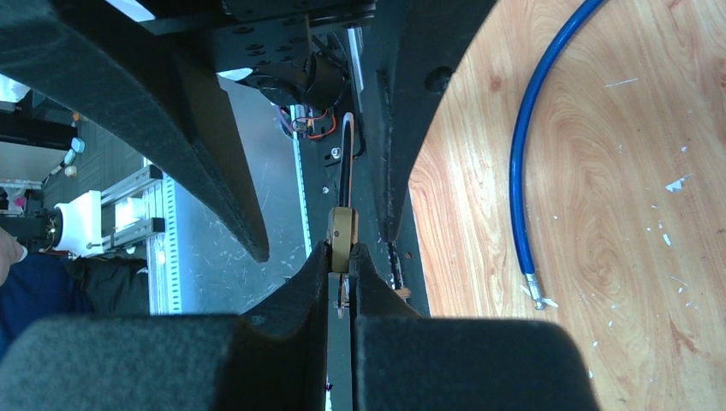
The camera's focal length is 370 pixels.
Q1. Measure how much further back the surface at (584,309) is relative to the surface at (211,353). Tell me briefly.
A1. By about 27.8 centimeters.

Q2. Guess how far the surface at (98,49) is from the lens. Answer in a sentence.
A2. It's 6.4 centimeters away.

Q3. From this vantage point, how far off is the surface at (235,163)? Tell me briefly.
A3. Looks like 13.0 centimeters.

Q4. Find the distance between the surface at (587,95) and the camera. Tell me briefly.
A4. 31.9 centimeters, roughly.

Q5. Based on this photo, what's the distance between the surface at (639,148) and the surface at (584,309)? Answer in a sentence.
A5. It's about 14.0 centimeters.

